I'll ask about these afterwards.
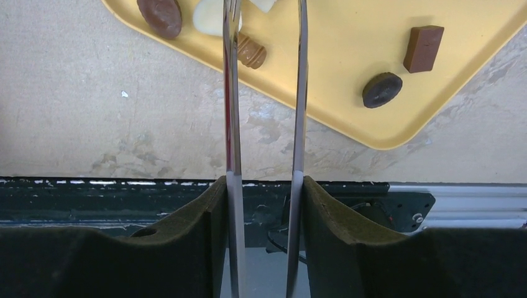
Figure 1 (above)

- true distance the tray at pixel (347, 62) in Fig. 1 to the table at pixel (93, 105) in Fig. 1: 227 mm.
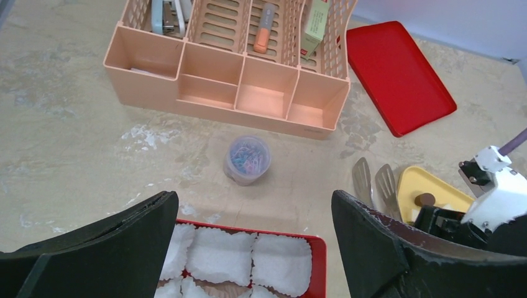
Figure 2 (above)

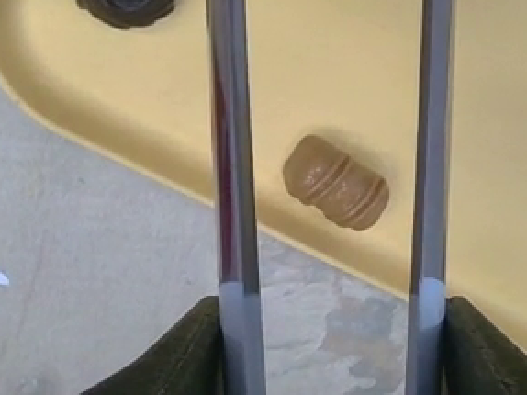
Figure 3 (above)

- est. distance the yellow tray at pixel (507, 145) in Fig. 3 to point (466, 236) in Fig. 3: 34 mm.
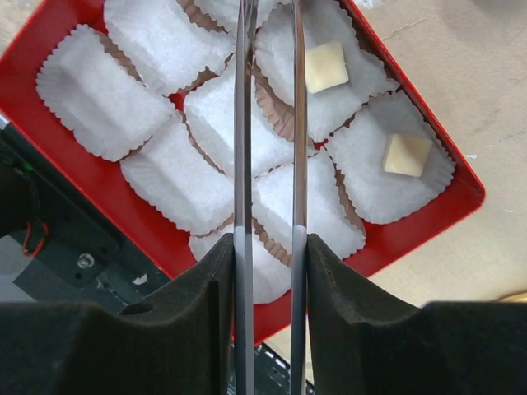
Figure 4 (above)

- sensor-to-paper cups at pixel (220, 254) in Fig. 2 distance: 330 mm.
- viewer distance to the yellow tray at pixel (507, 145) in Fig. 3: 255 mm.
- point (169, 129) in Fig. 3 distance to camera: 244 mm.
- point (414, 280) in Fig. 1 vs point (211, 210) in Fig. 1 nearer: Point (414, 280) in Fig. 1.
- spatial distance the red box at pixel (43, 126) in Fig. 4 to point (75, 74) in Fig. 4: 47 mm.
